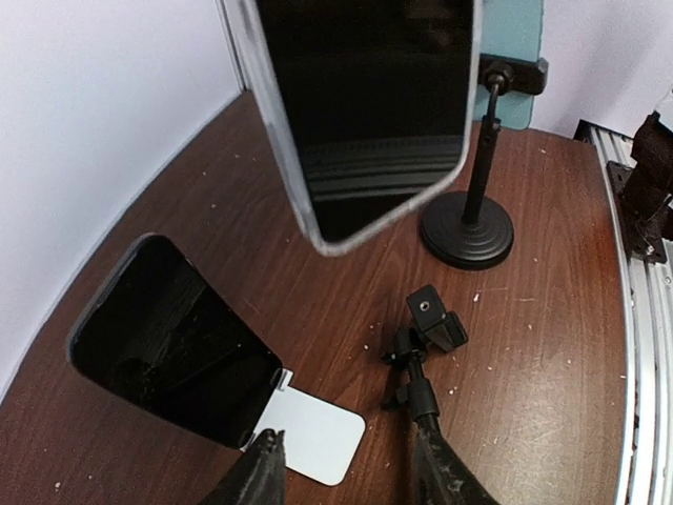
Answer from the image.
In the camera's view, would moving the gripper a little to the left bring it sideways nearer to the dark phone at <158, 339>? Yes
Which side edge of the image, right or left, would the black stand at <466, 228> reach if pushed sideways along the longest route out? Left
